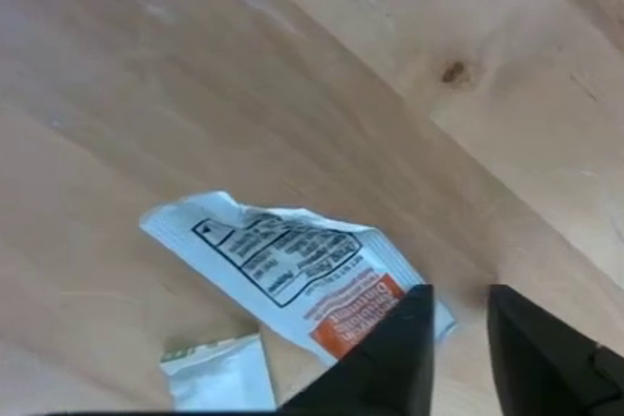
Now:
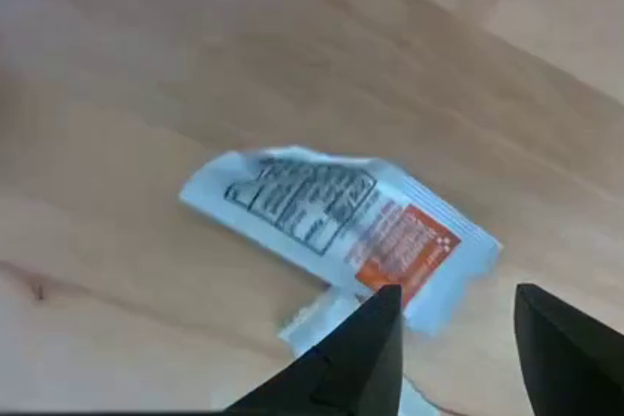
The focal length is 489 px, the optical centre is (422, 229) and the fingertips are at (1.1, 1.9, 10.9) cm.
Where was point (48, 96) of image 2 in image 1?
out of view
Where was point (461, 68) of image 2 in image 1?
[401, 152]
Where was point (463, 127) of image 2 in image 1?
[392, 210]
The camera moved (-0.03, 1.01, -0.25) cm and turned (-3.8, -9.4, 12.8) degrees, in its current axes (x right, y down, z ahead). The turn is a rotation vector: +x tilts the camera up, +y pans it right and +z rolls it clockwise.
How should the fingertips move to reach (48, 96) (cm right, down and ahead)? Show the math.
Same point in image 1: out of view, so can't triangulate
Estimated depth ≈ 9.3 cm
Right of the camera = (x − centre x) × depth / focal length = (48 − 422) × 9.3 / 489 = -7.1 cm
Down from the camera = (y − centre y) × depth / focal length = (96 − 229) × 9.3 / 489 = -2.5 cm
Offset = (right, down, depth) − fingertips = (-7.1, -2.5, 9.3) − (1.1, 1.9, 10.9) = (-8.2, -4.4, -1.6) cm
If I closed now, would that point be between the fingertips? no
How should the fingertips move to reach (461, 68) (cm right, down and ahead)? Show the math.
Same point in image 1: (401, 152)
Lens distortion: small
With the camera's turn undone = (401, 152) rotated by (3.8, 9.4, -12.8) degrees = (461, 116)
Shift in y = 116 − 68 = 48 px
Pixels from centre = 116 − 229 = -113 px
Depth = (focal length × move down − pixels from centre × move ahead) / shift = (489 × 1.01 − (-113) × (-0.25)) / 48 = (493.89 − 28.25) / 48 = 465.64 / 48 = 9.7 cm
Right of the camera = (x − centre x) × depth / focal length = (461 − 422) × 9.7 / 489 = 0.8 cm
Down from the camera = (y − centre y) × depth / focal length = (68 − 229) × 9.7 / 489 = -3.2 cm
Offset = (right, down, depth) − fingertips = (0.8, -3.2, 9.7) − (1.1, 1.9, 10.9) = (-0.3, -5.1, -1.2) cm
If I closed now, would that point be between the fingertips? no
